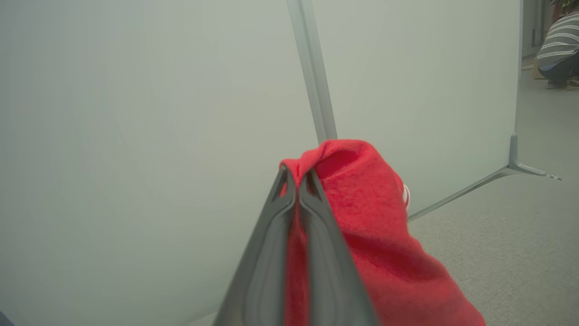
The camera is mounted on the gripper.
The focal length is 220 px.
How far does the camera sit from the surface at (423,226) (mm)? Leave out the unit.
456
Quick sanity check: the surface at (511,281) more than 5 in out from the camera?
yes
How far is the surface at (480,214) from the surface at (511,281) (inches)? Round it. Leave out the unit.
6
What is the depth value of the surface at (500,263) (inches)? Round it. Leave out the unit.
14
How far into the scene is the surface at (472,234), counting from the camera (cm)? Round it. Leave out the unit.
42
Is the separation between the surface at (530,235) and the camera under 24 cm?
no
